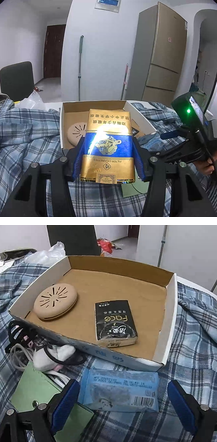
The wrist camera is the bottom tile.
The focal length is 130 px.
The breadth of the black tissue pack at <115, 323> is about 4.7 centimeters.
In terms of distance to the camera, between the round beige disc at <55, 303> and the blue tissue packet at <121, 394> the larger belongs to the round beige disc.
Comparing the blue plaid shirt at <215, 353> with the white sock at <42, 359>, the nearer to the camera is the white sock.
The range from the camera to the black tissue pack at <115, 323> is 15.0 centimeters.
